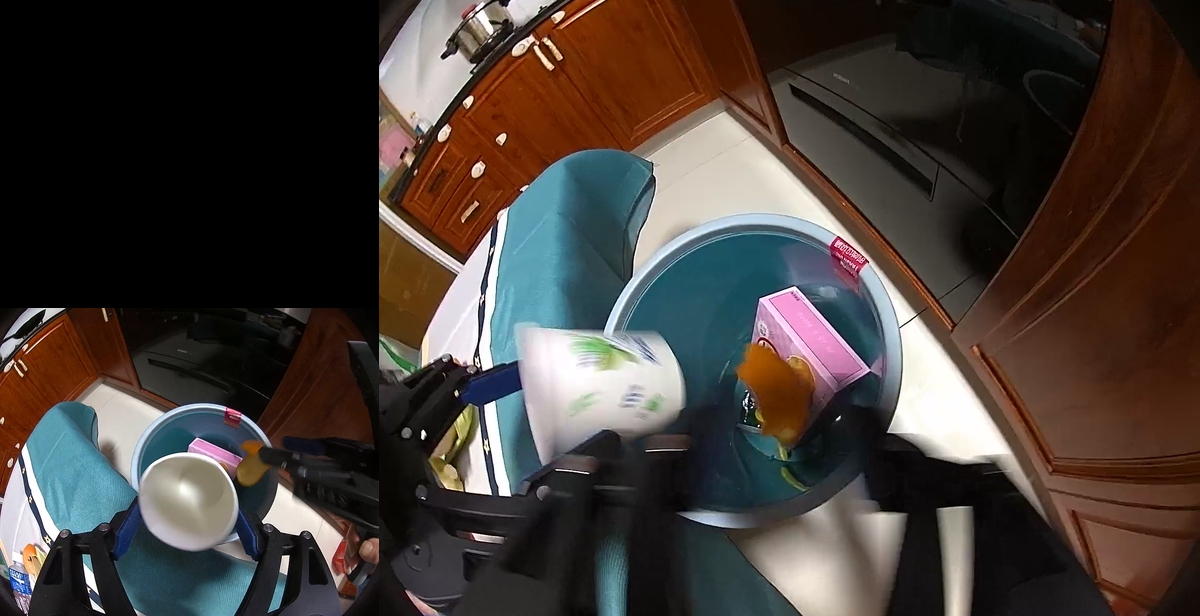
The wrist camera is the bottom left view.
depth of the round plastic bin at (146, 441)
Report lengths in cm.
=> 23.2
Identify the one closer to the camera: the white paper cup at (187, 495) or the teal cloth at (71, 462).
=> white paper cup
Report the depth value at the red label at (232, 417). Report lengths in cm.
=> 24.8
Any idea how wide the red label at (232, 417) is (cm)?
=> 3.1
Can you estimate how far the teal cloth at (71, 462) is from the white paper cup at (187, 495) (cm)?
=> 16.7
